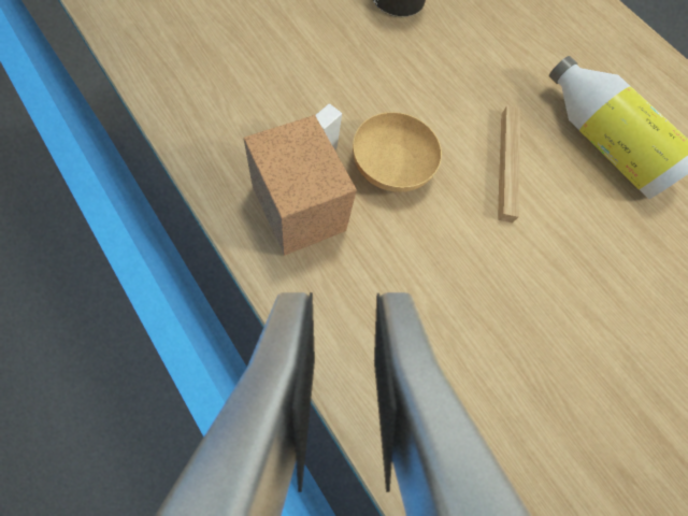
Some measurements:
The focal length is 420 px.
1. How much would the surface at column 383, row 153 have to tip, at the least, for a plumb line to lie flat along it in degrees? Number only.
90
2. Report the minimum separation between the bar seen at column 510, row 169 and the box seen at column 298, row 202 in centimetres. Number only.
16.8
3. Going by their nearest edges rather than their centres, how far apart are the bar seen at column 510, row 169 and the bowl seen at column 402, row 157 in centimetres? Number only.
7.7
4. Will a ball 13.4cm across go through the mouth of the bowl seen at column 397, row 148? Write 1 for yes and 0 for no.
0
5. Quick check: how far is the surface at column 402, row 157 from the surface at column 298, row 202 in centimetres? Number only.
17.7
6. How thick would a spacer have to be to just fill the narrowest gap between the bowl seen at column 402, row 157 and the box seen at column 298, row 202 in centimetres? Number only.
3.6
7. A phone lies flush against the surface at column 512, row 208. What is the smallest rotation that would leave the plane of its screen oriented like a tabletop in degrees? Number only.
0
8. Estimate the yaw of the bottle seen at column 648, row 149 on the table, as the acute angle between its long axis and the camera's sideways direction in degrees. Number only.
55
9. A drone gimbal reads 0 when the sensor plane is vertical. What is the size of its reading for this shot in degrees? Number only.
67
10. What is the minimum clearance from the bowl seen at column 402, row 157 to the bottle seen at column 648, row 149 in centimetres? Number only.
17.5
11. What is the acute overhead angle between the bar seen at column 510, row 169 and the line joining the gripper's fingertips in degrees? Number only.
80
